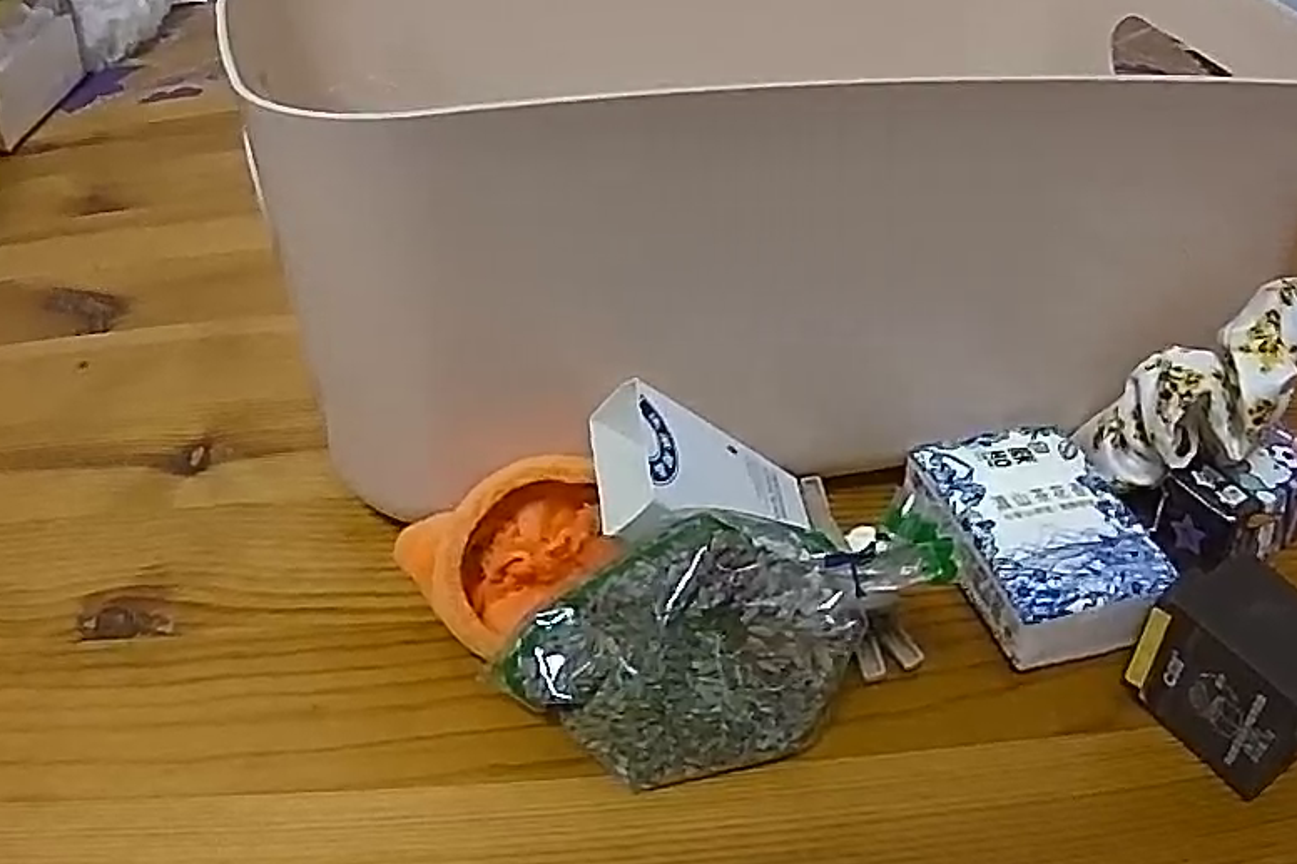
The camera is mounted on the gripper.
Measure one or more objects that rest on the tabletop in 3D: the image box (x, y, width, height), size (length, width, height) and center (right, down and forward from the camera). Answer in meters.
green plastic bag: [493, 513, 460, 276], [0.089, 0.030, 0.046], [0.016, 0.046, 0.249] m

